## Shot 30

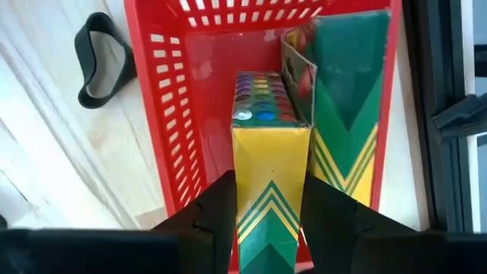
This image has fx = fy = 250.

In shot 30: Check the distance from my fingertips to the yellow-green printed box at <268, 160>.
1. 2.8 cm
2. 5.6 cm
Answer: 1
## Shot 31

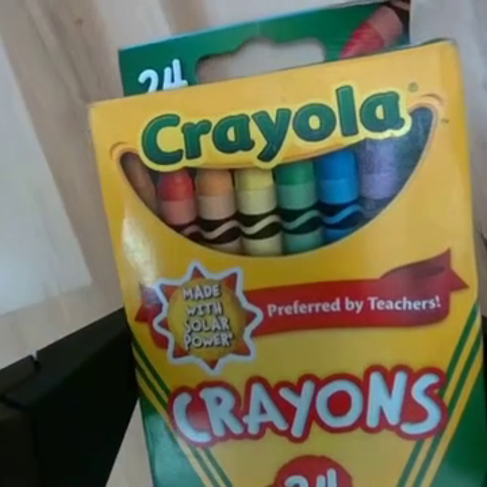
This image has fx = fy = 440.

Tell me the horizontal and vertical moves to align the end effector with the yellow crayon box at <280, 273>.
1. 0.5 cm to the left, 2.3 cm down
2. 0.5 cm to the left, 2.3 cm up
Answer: 2
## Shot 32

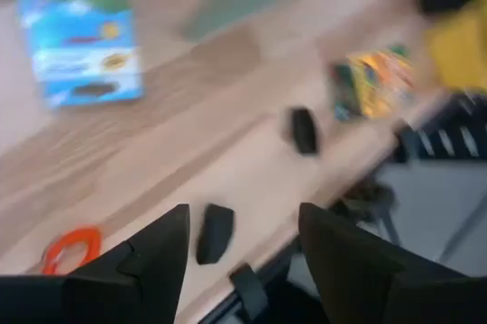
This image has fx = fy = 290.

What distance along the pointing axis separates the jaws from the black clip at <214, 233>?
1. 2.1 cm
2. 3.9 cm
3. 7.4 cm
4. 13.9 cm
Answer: 4
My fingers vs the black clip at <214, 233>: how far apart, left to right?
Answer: 1.6 cm to the left.
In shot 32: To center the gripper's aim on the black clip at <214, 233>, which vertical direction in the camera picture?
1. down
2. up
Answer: 1
